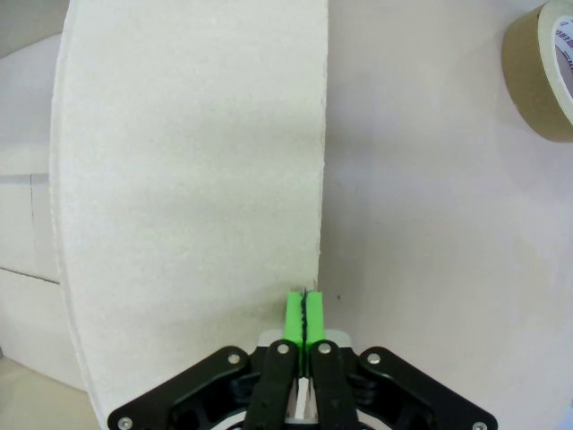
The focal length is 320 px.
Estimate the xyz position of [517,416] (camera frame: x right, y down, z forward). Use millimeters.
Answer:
(253, 213, 235)

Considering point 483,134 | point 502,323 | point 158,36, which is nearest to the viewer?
point 158,36

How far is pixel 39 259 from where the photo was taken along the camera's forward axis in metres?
0.225

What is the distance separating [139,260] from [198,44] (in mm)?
90

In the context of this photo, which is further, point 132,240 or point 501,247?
point 501,247

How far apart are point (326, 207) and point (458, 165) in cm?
9.9

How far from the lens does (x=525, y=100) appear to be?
6.76 inches

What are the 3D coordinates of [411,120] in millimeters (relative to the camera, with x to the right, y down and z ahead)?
(83, -68, 195)

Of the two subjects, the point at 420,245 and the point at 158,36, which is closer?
the point at 158,36

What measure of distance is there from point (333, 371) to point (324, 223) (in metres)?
0.131

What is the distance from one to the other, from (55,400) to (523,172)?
470 mm

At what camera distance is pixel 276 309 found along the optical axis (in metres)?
0.138

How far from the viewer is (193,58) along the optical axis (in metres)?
0.110

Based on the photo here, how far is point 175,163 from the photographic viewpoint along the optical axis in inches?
4.62

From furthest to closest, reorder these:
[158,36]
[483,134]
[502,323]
[502,323] > [483,134] > [158,36]

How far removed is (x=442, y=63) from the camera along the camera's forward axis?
0.609 ft

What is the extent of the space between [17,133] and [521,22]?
422mm

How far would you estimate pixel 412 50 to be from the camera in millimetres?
186

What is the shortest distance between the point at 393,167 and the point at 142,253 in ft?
0.524

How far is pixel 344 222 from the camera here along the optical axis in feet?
0.686

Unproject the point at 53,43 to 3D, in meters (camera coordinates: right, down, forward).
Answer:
(-0.201, -0.154, 0.189)

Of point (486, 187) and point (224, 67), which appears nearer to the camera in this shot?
point (224, 67)

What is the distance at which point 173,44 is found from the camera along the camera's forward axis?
10.7 cm
